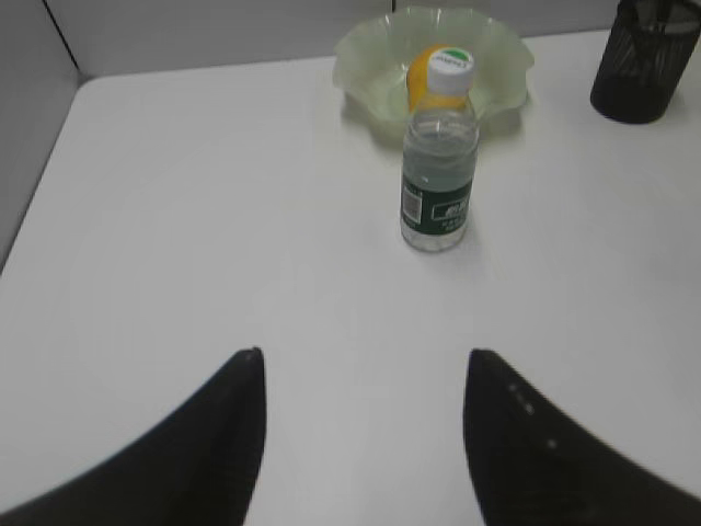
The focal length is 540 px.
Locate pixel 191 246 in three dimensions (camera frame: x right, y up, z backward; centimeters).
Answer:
(-14.7, -0.2, -49.8)

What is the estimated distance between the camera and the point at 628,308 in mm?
433

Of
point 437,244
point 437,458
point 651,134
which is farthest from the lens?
point 651,134

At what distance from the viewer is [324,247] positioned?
489 millimetres

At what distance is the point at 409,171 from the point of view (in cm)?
42.4

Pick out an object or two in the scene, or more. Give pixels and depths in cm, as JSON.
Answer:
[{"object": "plate", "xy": [368, 66], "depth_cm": 62.2}]

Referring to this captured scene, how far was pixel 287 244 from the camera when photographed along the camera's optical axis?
1.618 feet

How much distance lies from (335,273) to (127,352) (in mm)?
179

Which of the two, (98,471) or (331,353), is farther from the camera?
(331,353)

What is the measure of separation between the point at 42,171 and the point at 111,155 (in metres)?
0.071

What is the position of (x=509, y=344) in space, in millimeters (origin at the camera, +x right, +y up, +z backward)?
(123, -78, -417)

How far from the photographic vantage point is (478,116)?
536 millimetres

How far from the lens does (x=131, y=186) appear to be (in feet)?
1.810

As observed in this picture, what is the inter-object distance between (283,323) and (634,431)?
266 mm

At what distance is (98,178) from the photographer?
56.3cm

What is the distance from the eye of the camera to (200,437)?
0.269 feet

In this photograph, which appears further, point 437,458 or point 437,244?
point 437,244

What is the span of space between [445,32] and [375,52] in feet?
0.286
